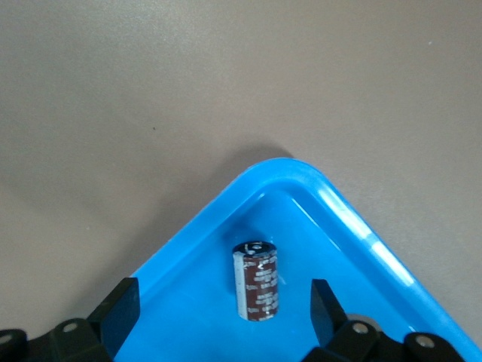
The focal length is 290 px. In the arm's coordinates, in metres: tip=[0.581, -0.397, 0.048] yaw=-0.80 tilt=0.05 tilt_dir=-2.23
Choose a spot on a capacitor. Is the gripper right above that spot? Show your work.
Capacitor: pixel (258, 280)
Going straight down, the gripper lands at: (228, 258)
Error right in the picture ≈ 0.021 m
Error up in the picture ≈ -0.003 m
Picture right, in the arm's axes = (cos(yaw), sin(yaw)) = (cos(-0.80), sin(-0.80)) = (0.697, -0.717)
Picture up, in the arm's axes = (-sin(yaw), cos(yaw)) = (0.717, 0.697)
Move = error right × picture right + error up × picture up = 0.021 × (0.697, -0.717) + (-0.003) × (0.717, 0.697) = (0.012, -0.017) m
New position = tip + move = (0.581, -0.397) + (0.012, -0.017) = (0.593, -0.414) m
Length of the move = √(0.012² + (-0.017)²) = 0.021 m
Lined up (within 0.02 m)? 0.021 ≥ 0.02, so no
